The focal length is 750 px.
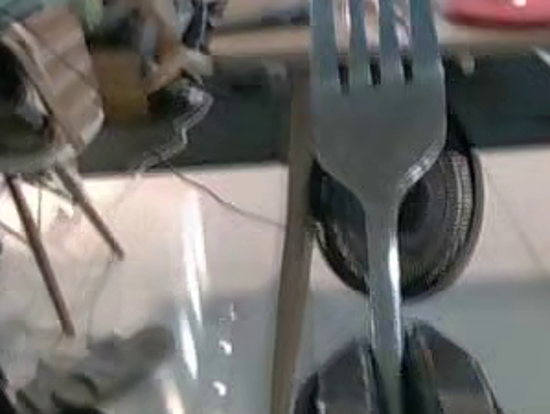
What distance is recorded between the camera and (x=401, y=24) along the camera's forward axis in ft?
0.449

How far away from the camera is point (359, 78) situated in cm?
13.2

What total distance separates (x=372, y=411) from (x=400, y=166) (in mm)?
53

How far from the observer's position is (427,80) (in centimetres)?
13.0

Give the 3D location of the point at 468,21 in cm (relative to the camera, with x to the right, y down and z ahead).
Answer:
(24.7, -23.5, 95.2)

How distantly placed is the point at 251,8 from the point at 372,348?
3.491 feet

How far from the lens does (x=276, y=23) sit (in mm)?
985

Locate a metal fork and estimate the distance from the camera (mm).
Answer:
(376,124), 128 mm

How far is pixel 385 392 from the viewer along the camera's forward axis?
9.1cm

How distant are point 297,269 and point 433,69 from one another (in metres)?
0.959

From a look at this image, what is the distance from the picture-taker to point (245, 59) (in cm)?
89.8

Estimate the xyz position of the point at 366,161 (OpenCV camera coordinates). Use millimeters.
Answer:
(16, -8, 126)

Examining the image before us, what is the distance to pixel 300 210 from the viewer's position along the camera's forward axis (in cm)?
105.0

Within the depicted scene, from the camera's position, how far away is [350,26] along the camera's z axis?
135mm
